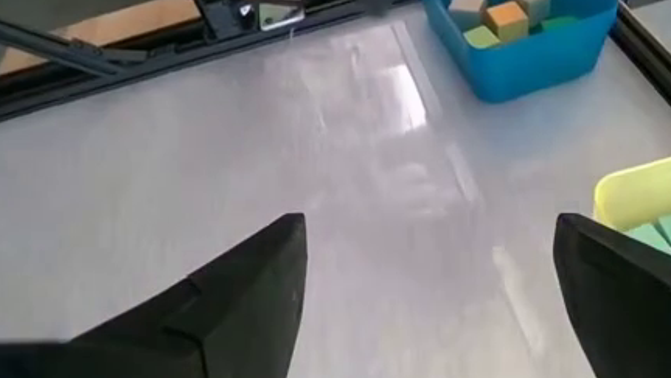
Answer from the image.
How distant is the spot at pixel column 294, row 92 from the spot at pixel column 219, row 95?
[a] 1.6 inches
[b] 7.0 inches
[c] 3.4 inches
c
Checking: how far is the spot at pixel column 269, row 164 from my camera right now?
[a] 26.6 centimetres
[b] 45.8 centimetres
b
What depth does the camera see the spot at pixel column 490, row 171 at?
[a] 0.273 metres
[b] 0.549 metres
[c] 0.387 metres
c
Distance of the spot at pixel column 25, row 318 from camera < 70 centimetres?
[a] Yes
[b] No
a
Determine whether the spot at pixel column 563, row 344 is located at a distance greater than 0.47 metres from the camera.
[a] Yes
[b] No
b
